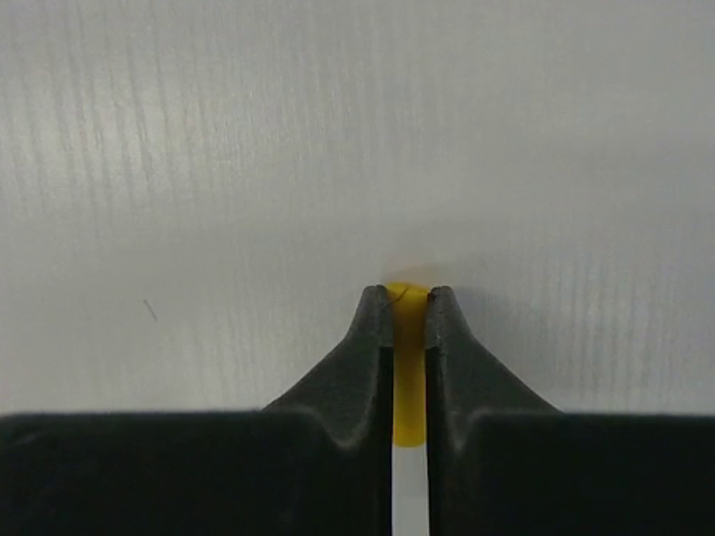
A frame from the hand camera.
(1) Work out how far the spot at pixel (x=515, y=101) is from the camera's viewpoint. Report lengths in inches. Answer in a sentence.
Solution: The z-distance from the camera to the spot at pixel (x=515, y=101) is 5.4 in.
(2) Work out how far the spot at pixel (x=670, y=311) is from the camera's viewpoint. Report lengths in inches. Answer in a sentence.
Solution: The z-distance from the camera to the spot at pixel (x=670, y=311) is 5.8 in.
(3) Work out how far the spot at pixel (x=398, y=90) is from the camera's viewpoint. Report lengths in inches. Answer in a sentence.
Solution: The z-distance from the camera to the spot at pixel (x=398, y=90) is 5.5 in.
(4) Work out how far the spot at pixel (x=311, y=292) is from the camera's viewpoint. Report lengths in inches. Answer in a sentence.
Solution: The z-distance from the camera to the spot at pixel (x=311, y=292) is 6.1 in.
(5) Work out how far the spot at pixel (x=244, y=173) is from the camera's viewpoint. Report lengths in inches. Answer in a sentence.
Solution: The z-distance from the camera to the spot at pixel (x=244, y=173) is 5.9 in.
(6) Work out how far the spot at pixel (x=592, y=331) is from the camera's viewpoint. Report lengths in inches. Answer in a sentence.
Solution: The z-distance from the camera to the spot at pixel (x=592, y=331) is 5.9 in.
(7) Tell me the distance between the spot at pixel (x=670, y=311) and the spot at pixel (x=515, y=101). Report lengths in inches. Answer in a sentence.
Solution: The direct distance between the spot at pixel (x=670, y=311) and the spot at pixel (x=515, y=101) works out to 2.6 in.
